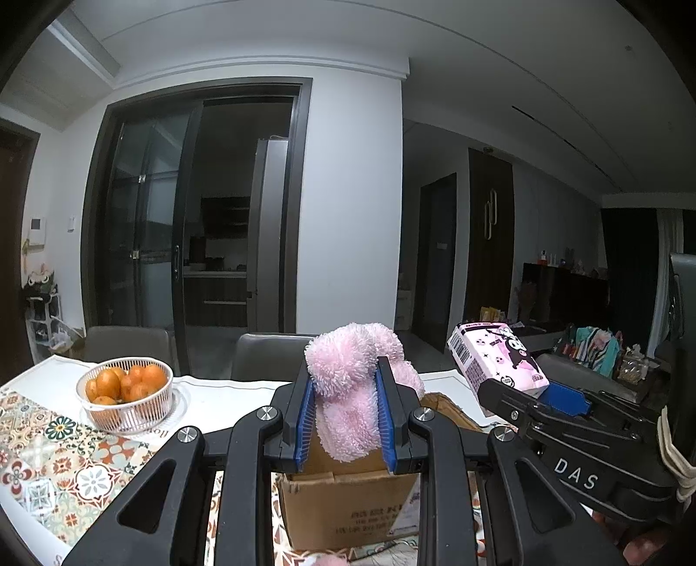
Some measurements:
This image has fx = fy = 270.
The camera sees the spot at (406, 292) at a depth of 144 inches.
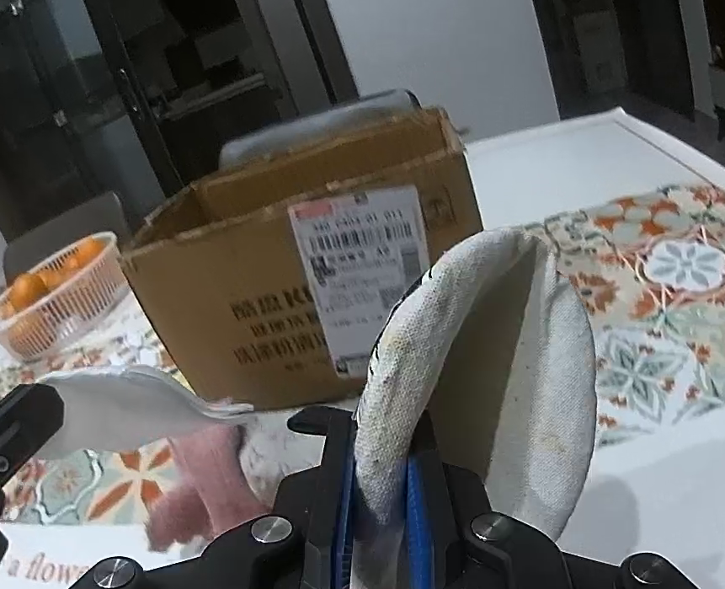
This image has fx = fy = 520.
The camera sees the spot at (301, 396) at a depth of 14 inches.
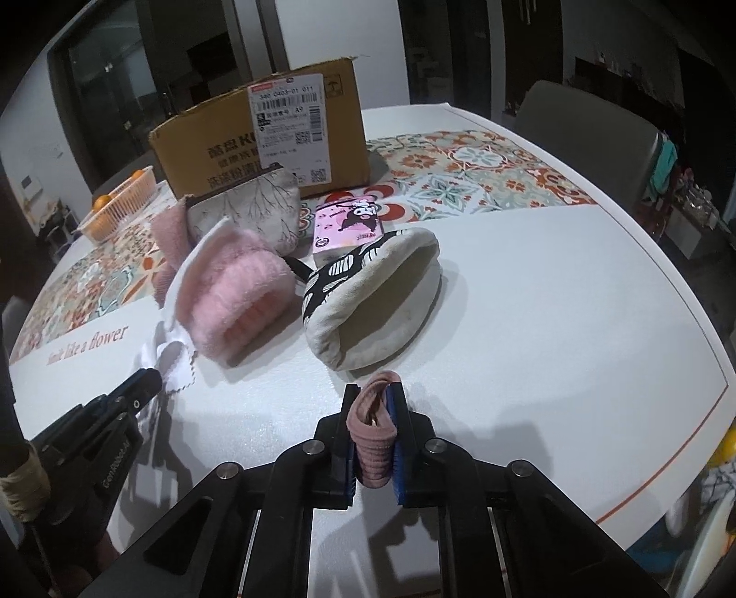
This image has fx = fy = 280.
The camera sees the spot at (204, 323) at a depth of 6 inches.
